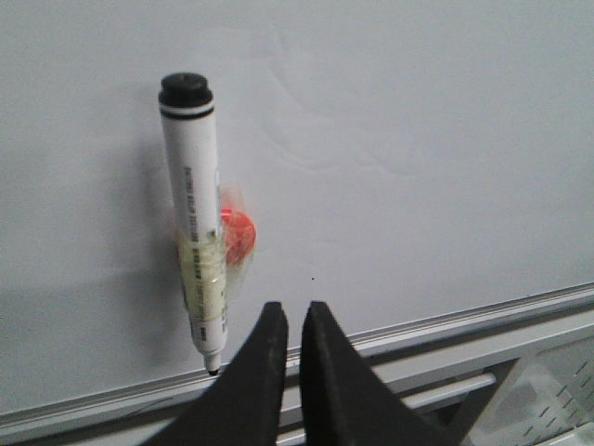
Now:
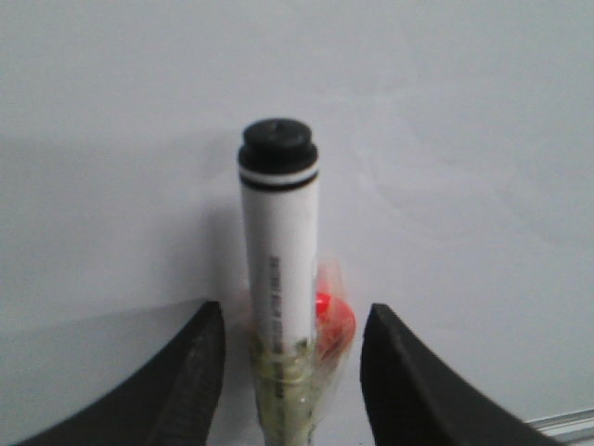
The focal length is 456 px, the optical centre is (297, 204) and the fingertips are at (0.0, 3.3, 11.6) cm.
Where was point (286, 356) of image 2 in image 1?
[201, 243]
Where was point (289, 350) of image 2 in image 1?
[202, 238]
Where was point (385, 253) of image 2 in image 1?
[272, 177]
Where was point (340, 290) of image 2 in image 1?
[241, 206]
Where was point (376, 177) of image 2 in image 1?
[261, 121]
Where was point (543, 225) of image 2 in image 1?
[385, 158]
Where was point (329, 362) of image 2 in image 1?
[237, 260]
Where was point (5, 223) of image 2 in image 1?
out of view
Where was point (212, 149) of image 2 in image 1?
[138, 97]
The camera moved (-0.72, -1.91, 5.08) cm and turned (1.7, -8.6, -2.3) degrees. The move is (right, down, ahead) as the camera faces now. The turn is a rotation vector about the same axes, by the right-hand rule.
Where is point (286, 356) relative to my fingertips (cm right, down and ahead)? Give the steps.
Same point in image 1: (201, 243)
Lens distortion: small
Without the rotation = (201, 243) rotated by (-1.7, 8.6, 2.3) degrees = (269, 253)
Shift in y = 253 - 356 = -103 px
Pixels from centre = 253 - 204 = 49 px
Depth = (focal length * move down - pixels from centre * move ahead) / shift = (456 * (-1.91) - 49 * 5.08) / (-103) = (-870.96 - 248.92) / (-103) = -1119.88 / (-103) = 10.9 cm
Right of the camera = (x - centre x) * depth / focal length = (286 - 297) * 10.9 / 456 = -0.3 cm
Down from the camera = (y - centre y) * depth / focal length = (356 - 204) * 10.9 / 456 = 3.6 cm
Offset = (right, down, depth) - fingertips = (-0.3, 3.6, 10.9) - (0.0, 3.3, 11.6) = (-0.3, 0.3, -0.7) cm
Between the fingers? yes
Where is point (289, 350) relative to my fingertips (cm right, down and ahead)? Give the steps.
Same point in image 1: (202, 238)
Lens distortion: small
Without the rotation = (202, 238) rotated by (-1.7, 8.6, 2.3) degrees = (270, 248)
Shift in y = 248 - 350 = -102 px
Pixels from centre = 248 - 204 = 44 px
Depth = (focal length * move down - pixels from centre * move ahead) / shift = (456 * (-1.91) - 44 * 5.08) / (-102) = (-870.96 - 223.52) / (-102) = -1094.48 / (-102) = 10.7 cm
Right of the camera = (x - centre x) * depth / focal length = (289 - 297) * 10.7 / 456 = -0.2 cm
Down from the camera = (y - centre y) * depth / focal length = (350 - 204) * 10.7 / 456 = 3.4 cm
Offset = (right, down, depth) - fingertips = (-0.2, 3.4, 10.7) - (0.0, 3.3, 11.6) = (-0.2, 0.1, -0.9) cm
Between the fingers? yes
